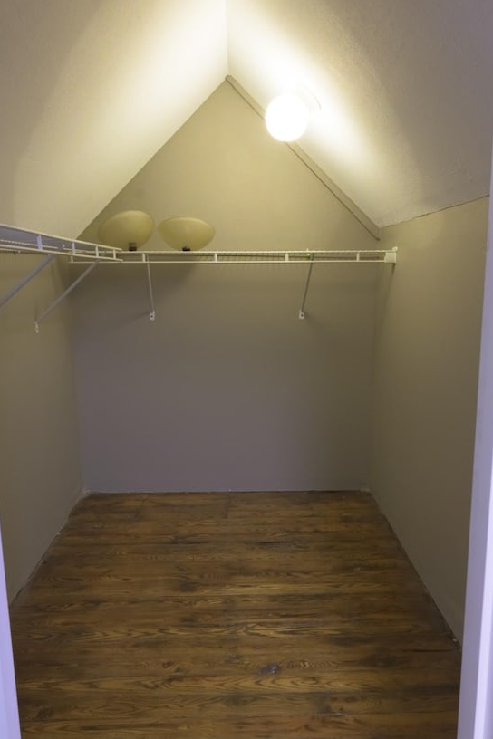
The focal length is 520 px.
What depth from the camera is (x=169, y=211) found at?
2.79 meters

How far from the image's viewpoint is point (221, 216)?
9.19 ft

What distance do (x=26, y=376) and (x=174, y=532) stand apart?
1046 millimetres

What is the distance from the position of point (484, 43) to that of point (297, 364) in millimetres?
1993

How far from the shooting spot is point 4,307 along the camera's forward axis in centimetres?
204

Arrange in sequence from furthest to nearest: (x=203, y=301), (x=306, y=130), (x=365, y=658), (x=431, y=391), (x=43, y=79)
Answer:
(x=203, y=301) > (x=306, y=130) > (x=431, y=391) > (x=365, y=658) > (x=43, y=79)

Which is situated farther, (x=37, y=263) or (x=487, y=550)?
(x=37, y=263)

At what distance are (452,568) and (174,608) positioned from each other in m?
1.05

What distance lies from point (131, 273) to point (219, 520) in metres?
1.41

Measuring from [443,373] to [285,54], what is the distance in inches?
50.6

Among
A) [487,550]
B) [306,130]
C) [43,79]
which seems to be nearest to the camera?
[487,550]

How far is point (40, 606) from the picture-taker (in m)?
2.01

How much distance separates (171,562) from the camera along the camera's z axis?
7.59ft

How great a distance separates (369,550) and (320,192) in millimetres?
1837

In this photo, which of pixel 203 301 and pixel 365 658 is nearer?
pixel 365 658

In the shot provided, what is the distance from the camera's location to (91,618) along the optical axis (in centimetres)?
195

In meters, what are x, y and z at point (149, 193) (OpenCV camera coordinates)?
(-0.51, -0.93, 2.77)

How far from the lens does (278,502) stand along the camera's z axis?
9.61 ft

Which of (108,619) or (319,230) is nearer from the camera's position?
(108,619)

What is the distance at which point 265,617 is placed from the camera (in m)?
1.94

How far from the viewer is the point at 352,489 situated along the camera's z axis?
307 cm

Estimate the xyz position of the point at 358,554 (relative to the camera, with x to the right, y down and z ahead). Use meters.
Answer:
(0.51, 0.85, 2.36)

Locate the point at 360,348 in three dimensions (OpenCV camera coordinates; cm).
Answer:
(64, -12, 292)
